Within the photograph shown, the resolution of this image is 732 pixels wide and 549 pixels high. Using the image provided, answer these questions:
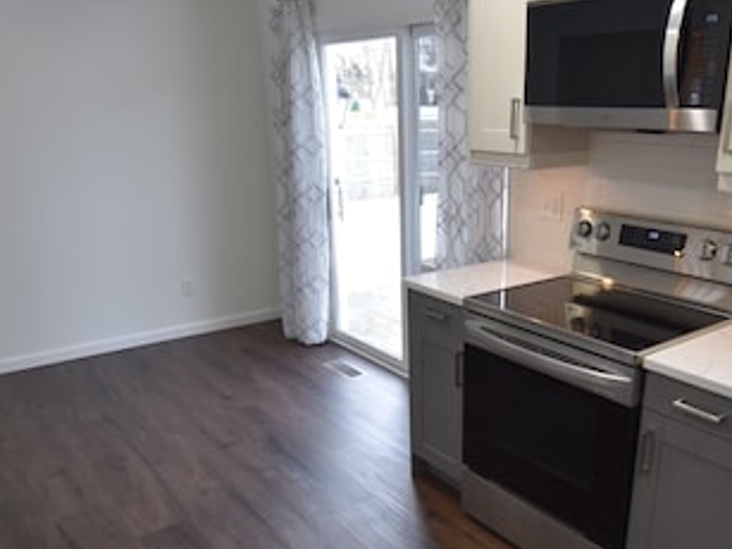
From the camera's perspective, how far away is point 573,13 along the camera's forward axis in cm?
225

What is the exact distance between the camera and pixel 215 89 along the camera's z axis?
5014mm

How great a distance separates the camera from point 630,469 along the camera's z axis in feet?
6.50

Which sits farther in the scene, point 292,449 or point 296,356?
point 296,356

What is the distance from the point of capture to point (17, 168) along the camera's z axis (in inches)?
177

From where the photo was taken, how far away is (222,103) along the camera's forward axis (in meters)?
5.05

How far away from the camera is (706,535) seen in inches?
70.6

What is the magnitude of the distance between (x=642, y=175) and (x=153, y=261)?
3.53 metres

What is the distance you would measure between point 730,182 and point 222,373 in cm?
332

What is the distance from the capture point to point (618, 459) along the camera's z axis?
1998mm

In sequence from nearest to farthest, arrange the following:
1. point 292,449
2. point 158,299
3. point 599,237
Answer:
1. point 599,237
2. point 292,449
3. point 158,299

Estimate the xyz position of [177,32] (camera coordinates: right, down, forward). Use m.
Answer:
(-1.16, -1.52, 4.81)

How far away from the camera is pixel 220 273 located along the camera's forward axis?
5.27 metres

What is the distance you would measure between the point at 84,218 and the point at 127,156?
0.48 m

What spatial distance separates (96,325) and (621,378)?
391 cm

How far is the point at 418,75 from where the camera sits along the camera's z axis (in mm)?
3893

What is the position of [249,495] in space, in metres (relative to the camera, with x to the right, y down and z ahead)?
(-0.50, 0.98, 3.03)

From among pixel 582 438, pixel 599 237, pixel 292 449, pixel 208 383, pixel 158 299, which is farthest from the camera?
pixel 158 299

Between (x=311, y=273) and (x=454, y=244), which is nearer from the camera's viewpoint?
(x=454, y=244)

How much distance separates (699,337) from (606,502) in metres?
0.61

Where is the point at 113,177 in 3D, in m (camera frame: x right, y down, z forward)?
(-1.58, -0.59, 4.79)

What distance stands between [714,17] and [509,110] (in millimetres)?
824

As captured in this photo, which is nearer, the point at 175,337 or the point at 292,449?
the point at 292,449
